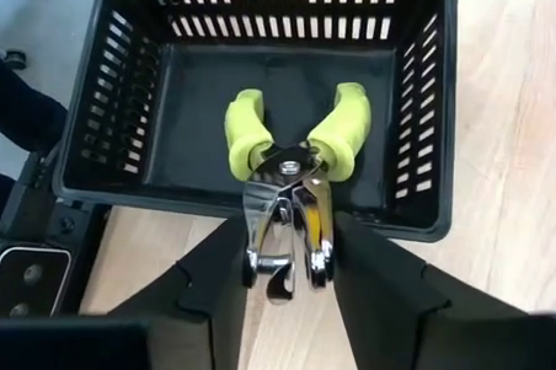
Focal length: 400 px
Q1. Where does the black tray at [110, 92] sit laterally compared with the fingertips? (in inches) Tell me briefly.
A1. That's 3.2 inches left.

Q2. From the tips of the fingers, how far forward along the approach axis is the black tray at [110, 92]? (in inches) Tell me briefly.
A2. 3.8 inches along the approach axis.

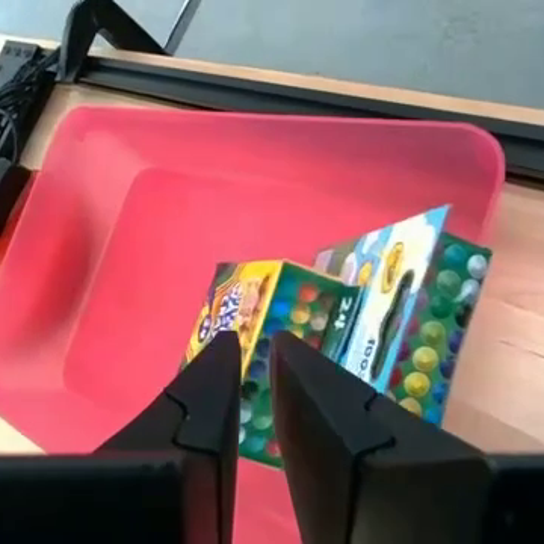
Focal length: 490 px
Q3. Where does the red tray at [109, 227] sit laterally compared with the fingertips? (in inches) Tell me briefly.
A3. That's 3.3 inches left.

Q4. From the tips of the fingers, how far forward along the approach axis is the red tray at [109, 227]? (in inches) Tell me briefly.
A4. 9.7 inches along the approach axis.

